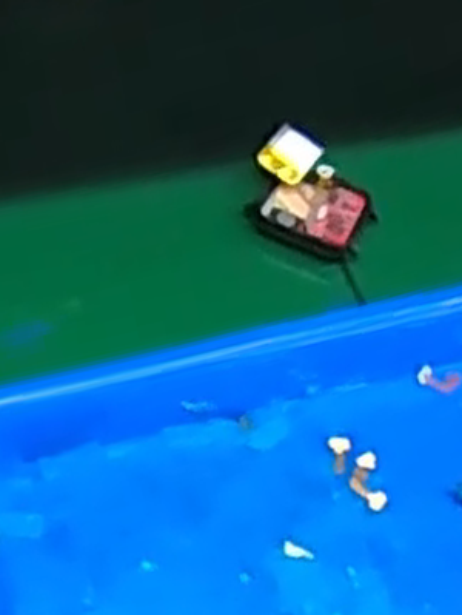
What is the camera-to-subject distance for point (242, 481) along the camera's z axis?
42.0cm

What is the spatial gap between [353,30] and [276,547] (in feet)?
1.21

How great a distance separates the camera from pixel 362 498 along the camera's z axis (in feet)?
1.39

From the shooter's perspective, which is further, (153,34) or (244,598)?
(153,34)

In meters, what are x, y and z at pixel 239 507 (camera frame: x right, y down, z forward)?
(0.003, 0.069, 0.413)

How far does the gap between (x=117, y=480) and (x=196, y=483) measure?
1.07 inches

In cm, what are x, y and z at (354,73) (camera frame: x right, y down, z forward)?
(6.8, -12.9, 69.4)

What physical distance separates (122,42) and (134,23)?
20 millimetres

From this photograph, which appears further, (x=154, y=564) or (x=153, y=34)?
(x=153, y=34)

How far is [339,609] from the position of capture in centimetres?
39.7

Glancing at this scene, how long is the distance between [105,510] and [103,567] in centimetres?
2.1

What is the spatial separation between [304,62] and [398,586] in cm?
37.4

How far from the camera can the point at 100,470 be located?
0.41 metres

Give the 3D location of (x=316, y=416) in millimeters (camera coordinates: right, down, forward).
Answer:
(31, 40, 442)

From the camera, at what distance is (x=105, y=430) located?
0.42 metres

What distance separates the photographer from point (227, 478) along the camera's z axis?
0.42 m

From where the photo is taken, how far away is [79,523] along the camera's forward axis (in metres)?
0.40

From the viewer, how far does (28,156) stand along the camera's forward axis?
1.13m

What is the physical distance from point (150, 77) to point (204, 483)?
0.78 metres

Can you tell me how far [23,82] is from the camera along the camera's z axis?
112.7 centimetres
